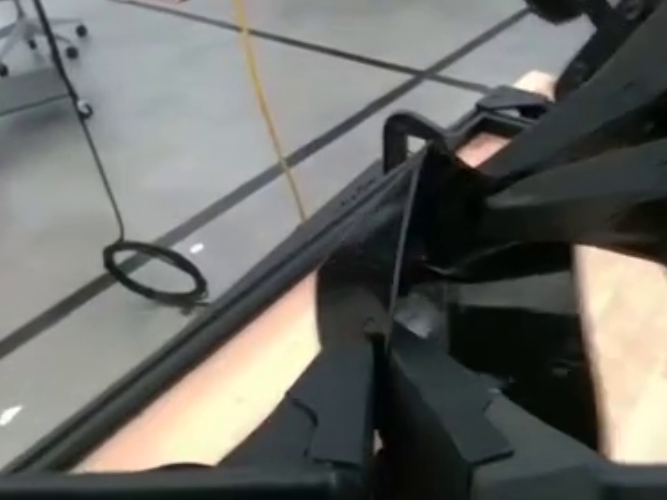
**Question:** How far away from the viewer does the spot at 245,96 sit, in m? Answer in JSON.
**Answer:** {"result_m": 2.748}

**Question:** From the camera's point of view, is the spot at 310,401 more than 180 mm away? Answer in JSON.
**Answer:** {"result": false}

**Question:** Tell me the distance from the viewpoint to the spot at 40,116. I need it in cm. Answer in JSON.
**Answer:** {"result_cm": 271.3}

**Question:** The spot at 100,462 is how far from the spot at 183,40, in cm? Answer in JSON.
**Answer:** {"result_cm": 338.1}

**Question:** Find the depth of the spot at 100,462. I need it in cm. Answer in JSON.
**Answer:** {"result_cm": 37.0}

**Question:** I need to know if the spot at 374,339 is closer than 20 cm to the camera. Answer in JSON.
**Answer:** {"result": true}

